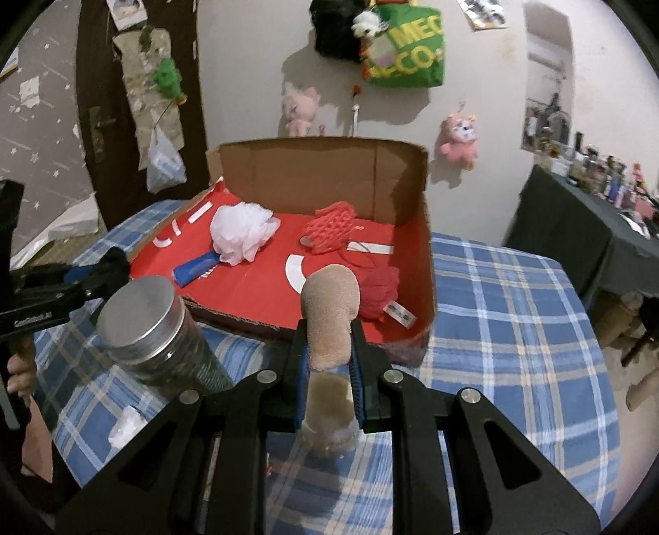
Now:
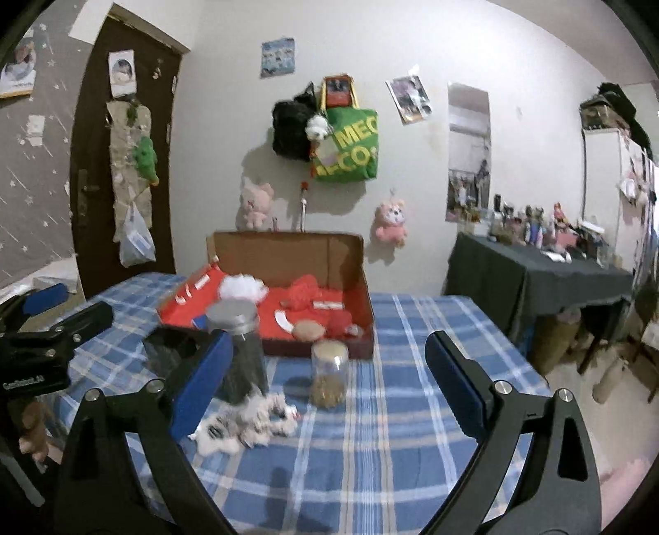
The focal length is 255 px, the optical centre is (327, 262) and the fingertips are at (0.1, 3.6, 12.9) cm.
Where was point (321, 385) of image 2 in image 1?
[310, 440]
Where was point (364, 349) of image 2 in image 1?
[408, 354]
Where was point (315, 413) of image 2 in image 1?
[301, 464]
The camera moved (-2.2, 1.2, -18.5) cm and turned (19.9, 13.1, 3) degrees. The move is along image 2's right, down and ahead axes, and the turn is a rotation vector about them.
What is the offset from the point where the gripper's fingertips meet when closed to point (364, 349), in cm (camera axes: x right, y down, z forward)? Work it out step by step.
Match in image 1: (408, 354)
Lens distortion: small
Without the rotation = (408, 354) rotated by (-19.9, -13.1, -3) degrees = (365, 461)
Disparity in y = 461 - 349 = 112 px
Pixels from centre = 461 - 262 = 199 px
Depth = (focal length * move down - pixels from centre * move ahead) / disparity = (255 * 1.2 - 199 * (-18.5)) / 112 = (306 - (-3681.5)) / 112 = 3987.5 / 112 = 35.6 cm
Right of the camera ≈ 5.4 cm
Down from the camera ≈ 12.7 cm
Offset = (right, down, depth) - fingertips = (5.4, 12.7, 35.6) - (0.1, 3.6, 12.9) = (5.3, 9.1, 22.7) cm
Is that point where the fingertips would close? no
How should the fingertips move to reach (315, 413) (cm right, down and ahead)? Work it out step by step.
Match in image 1: (301, 464)
Lens distortion: too large to triangulate
Depth ≈ 26.2 cm
Right of the camera ≈ -1.4 cm
Down from the camera ≈ 17.8 cm
Offset = (right, down, depth) - fingertips = (-1.4, 17.8, 26.2) - (0.1, 3.6, 12.9) = (-1.5, 14.2, 13.3) cm
Is that point where the fingertips would close? no
